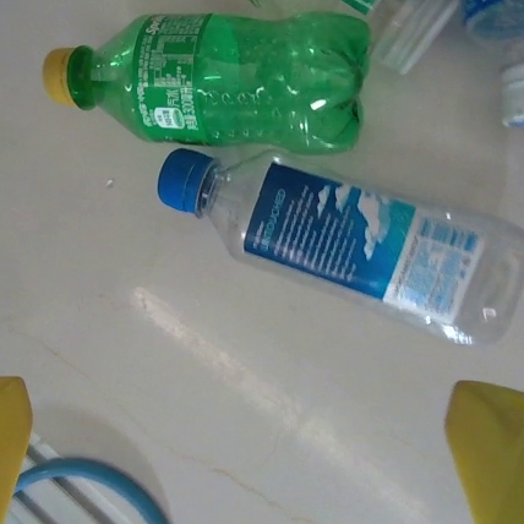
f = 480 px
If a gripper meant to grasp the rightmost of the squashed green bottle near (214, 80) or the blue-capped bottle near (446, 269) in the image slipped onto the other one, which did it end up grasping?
the squashed green bottle
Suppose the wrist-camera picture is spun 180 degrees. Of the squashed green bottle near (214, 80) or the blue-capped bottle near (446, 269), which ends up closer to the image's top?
the blue-capped bottle
